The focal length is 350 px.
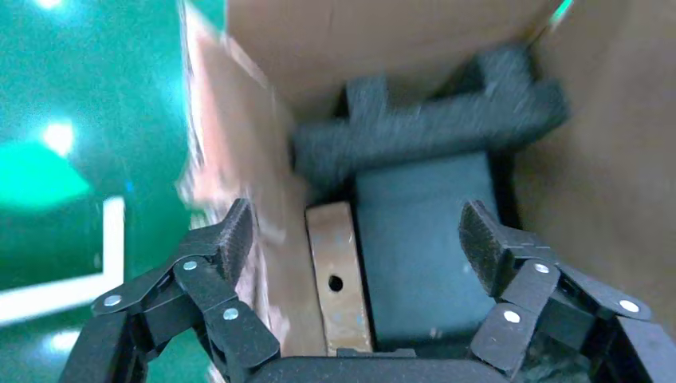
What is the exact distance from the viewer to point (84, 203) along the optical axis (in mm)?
422

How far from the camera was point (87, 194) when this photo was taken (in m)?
0.42

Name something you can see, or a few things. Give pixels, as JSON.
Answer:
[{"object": "cardboard box", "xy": [339, 288]}]

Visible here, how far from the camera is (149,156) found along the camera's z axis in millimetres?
410

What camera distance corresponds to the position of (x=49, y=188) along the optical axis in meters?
0.43

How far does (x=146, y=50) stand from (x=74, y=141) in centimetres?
14.4

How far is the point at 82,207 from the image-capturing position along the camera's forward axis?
42.2 centimetres

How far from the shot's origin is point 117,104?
0.41 meters

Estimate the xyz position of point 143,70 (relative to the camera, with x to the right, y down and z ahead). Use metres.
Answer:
(-0.232, -0.149, 0.410)

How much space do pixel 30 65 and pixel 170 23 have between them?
191 millimetres

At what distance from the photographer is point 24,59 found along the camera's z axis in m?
0.43

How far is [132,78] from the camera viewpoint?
1.349 ft

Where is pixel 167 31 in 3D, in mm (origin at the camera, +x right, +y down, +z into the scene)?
(-202, -194, 406)

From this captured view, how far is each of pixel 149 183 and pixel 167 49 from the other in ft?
0.52

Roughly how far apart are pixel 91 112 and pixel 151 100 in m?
0.08
